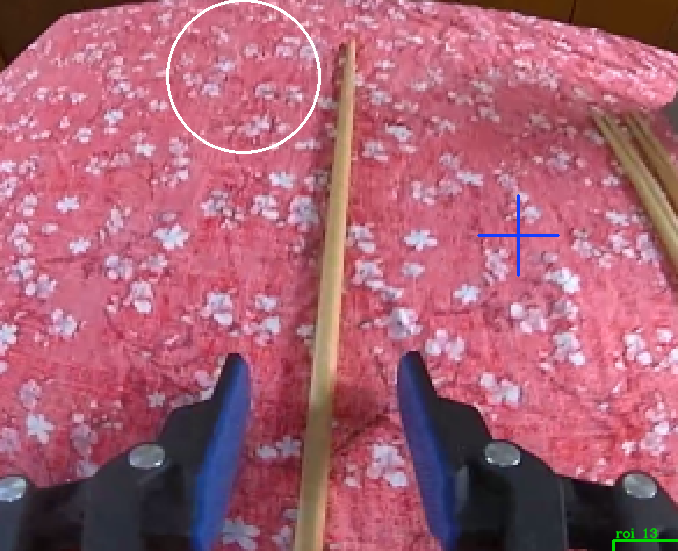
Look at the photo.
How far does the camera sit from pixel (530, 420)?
around 12.6 centimeters
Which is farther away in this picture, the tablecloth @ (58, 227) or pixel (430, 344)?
the tablecloth @ (58, 227)
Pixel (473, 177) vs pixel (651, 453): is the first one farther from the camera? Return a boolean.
true
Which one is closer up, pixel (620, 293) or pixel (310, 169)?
pixel (620, 293)
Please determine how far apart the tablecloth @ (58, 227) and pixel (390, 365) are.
around 13.8 centimeters
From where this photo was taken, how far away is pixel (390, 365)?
around 13.6 centimeters
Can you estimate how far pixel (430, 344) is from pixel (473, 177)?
around 8.3 centimeters
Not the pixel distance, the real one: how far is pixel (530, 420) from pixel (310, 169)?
around 12.5 centimeters
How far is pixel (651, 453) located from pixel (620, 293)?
around 6.2 centimeters
